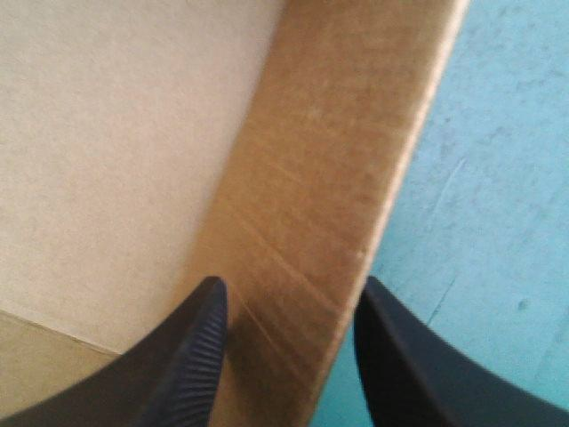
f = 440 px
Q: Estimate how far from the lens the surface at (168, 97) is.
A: Roughly 19.1 centimeters from the viewpoint.
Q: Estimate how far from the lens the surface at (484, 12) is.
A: Roughly 18.3 centimeters from the viewpoint.
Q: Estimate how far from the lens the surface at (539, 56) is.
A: Roughly 18.4 centimeters from the viewpoint.
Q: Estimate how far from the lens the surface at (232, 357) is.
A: Roughly 14.0 centimeters from the viewpoint.
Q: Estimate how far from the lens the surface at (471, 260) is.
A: Roughly 19.3 centimeters from the viewpoint.
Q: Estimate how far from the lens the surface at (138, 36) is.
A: Roughly 19.0 centimeters from the viewpoint.
